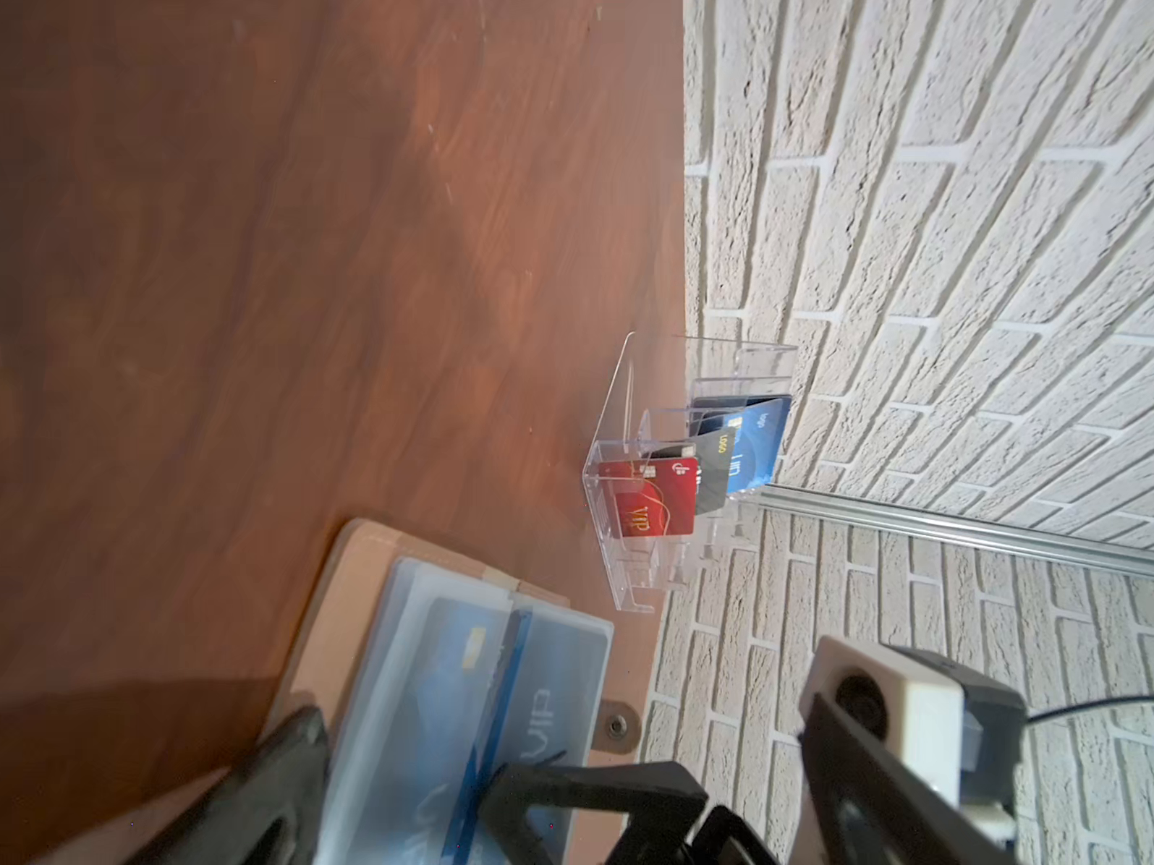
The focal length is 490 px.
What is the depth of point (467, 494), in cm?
14.5
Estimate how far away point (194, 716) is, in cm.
7.6
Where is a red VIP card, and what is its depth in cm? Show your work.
Location: (653, 501)
Edges: (611, 499), (696, 495)
Apparent span = √((696 - 611)² + (499 - 495)²) = 85 px
Physical span ≈ 5.1 cm
Distance = focal length · physical span / apparent span = 490 · 5.1 / 85 = 29.4 cm
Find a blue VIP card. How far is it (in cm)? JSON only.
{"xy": [760, 420], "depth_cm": 28.7}
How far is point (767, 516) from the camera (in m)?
0.902
